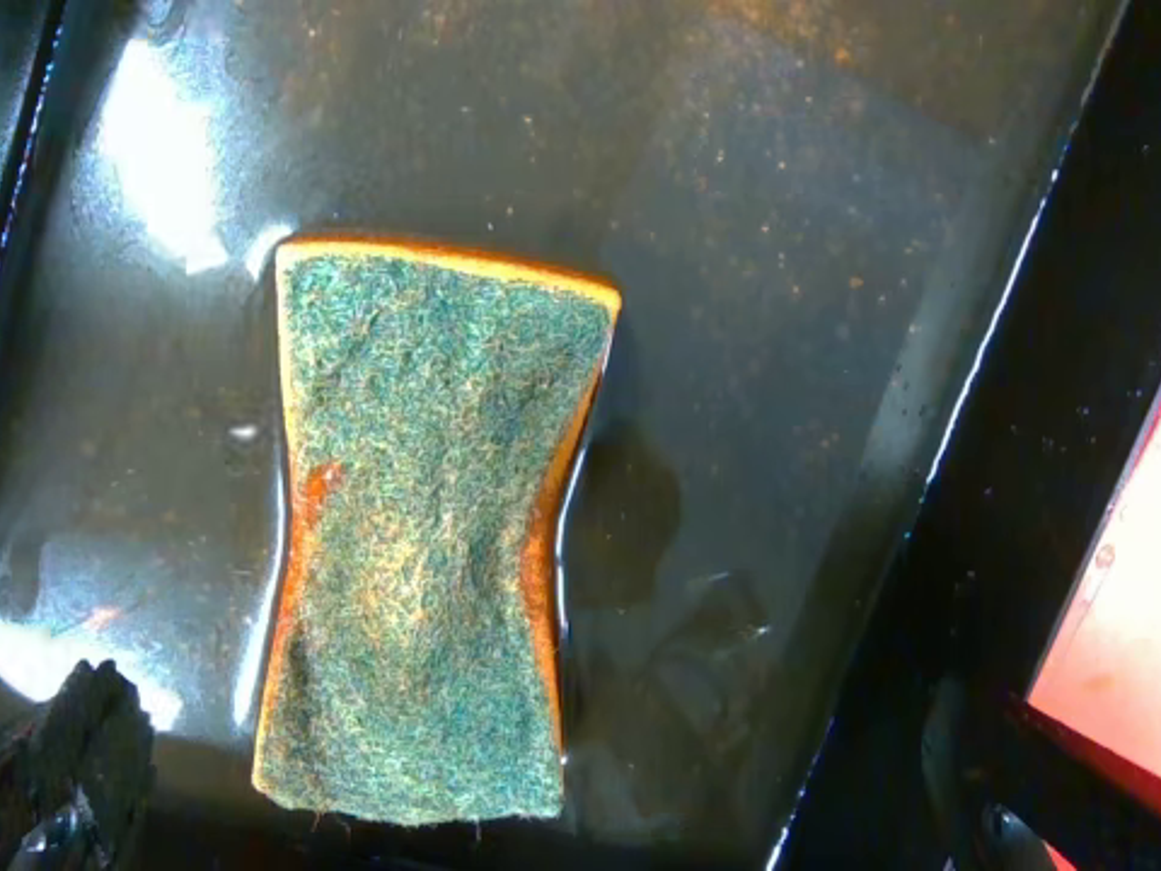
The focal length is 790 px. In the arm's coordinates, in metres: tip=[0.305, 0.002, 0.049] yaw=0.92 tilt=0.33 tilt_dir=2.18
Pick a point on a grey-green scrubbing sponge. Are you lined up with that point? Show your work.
Grey-green scrubbing sponge: at (366, 698)
Going straight down, the gripper lands at: (508, 607)
Offset right in the image ≈ -0.024 m
Offset up in the image ≈ -0.013 m
Image right, in the arm's axes = (cos(yaw), sin(yaw)) = (cos(0.92), sin(0.92)) = (0.606, 0.796)
Image up, in the arm's axes = (-sin(yaw), cos(yaw)) = (-0.796, 0.606)
Move = offset right × image right + offset up × image up = -0.024 × (0.606, 0.796) + (-0.013) × (-0.796, 0.606) = (-0.004, -0.027) m
Goal = tip + move = (0.305, 0.002) + (-0.004, -0.027) = (0.301, -0.025) m
Distance to move = √((-0.004)² + (-0.027)²) = 0.027 m
Lined up (within 0.02 m)? 0.027 ≥ 0.02, so no
